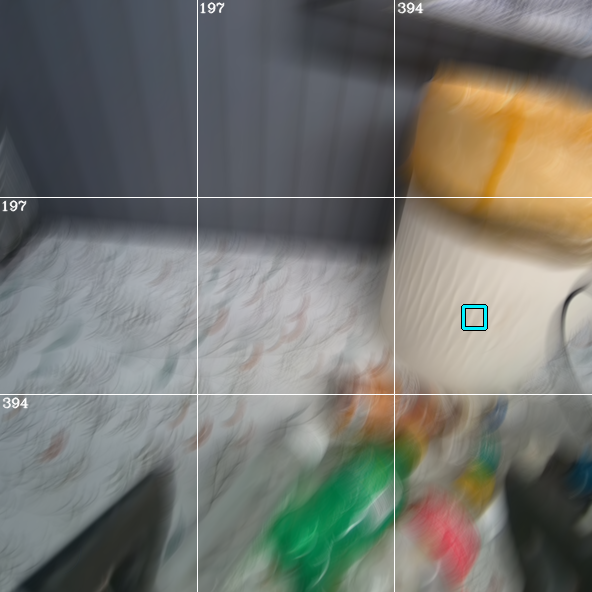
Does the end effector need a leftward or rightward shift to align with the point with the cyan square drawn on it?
right

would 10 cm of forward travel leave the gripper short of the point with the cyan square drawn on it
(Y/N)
Y

